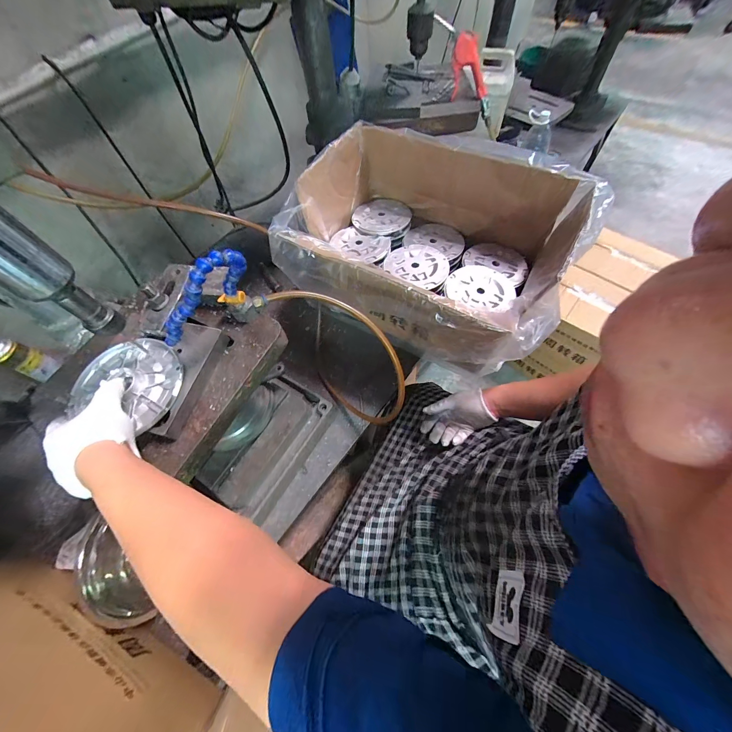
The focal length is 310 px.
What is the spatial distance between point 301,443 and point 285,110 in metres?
1.118

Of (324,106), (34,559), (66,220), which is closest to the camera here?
(34,559)

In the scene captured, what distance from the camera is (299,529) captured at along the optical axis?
862 millimetres

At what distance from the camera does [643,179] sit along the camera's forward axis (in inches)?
68.20

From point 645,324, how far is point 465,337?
0.427 m

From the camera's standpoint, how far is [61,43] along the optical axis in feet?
2.191

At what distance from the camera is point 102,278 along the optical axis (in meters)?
1.009

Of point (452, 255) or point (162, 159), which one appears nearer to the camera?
point (452, 255)

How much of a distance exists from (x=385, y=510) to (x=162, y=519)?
413 millimetres

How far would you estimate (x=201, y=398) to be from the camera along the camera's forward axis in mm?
405

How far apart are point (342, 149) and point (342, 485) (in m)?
0.926

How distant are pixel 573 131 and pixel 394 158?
1.270 meters

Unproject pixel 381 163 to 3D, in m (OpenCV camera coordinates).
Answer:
(0.035, -0.464, 0.706)

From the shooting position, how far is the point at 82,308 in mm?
314

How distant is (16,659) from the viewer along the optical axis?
1.239 feet

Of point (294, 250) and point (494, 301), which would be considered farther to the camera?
point (494, 301)

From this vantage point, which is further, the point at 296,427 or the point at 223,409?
the point at 296,427

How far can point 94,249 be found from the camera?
96.4 centimetres

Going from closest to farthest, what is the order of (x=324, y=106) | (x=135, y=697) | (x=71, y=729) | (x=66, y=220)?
(x=71, y=729) < (x=135, y=697) < (x=324, y=106) < (x=66, y=220)

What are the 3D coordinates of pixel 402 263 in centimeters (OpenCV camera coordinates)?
(7.9, -22.1, 65.9)

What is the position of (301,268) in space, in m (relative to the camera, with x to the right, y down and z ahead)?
(-0.114, -0.174, 0.545)

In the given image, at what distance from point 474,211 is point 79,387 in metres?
0.769

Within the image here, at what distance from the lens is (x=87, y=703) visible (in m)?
0.382
